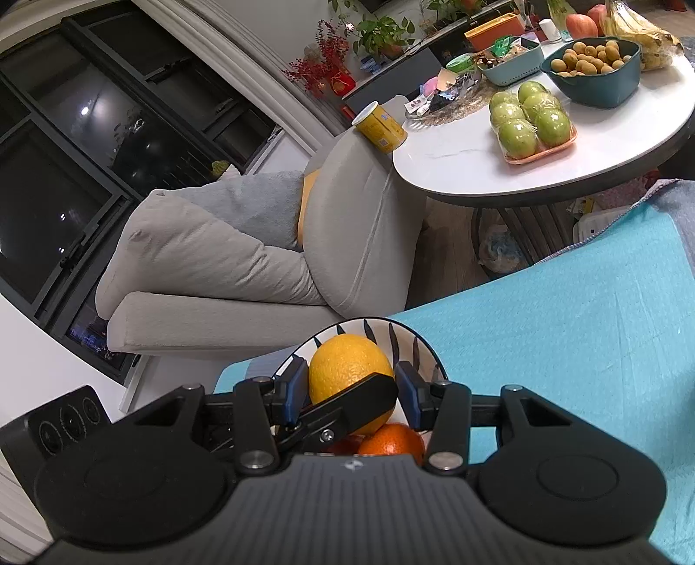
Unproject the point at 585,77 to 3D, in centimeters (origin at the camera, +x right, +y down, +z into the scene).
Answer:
(34.7, -31.1, 30.1)

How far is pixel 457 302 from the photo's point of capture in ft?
0.732

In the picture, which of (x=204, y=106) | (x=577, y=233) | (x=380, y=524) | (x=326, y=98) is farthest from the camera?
(x=326, y=98)

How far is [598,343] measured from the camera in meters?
0.134

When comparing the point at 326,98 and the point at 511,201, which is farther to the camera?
the point at 326,98

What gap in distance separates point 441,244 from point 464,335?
950 mm

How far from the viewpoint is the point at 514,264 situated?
31.86 inches

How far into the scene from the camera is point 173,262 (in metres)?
0.443

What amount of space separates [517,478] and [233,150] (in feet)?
6.861

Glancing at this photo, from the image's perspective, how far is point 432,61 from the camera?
1.601 m

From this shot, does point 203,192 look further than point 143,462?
Yes

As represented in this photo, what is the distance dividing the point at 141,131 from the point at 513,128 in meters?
1.734

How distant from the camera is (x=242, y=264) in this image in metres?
0.519

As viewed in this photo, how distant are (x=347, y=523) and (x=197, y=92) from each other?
90.47 inches

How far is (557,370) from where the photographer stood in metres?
0.145

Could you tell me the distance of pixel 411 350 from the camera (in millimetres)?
191

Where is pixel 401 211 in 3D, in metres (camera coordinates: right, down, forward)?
(0.139, -0.210, 0.853)

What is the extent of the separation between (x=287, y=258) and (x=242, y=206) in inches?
6.83

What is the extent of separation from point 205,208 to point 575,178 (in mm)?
709

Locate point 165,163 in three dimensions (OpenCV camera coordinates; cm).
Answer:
(-95.9, -65.0, 138.4)

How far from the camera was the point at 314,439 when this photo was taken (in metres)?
0.104

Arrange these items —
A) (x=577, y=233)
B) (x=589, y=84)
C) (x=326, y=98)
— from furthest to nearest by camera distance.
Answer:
(x=326, y=98) > (x=577, y=233) > (x=589, y=84)

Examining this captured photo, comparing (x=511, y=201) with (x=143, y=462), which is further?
(x=511, y=201)
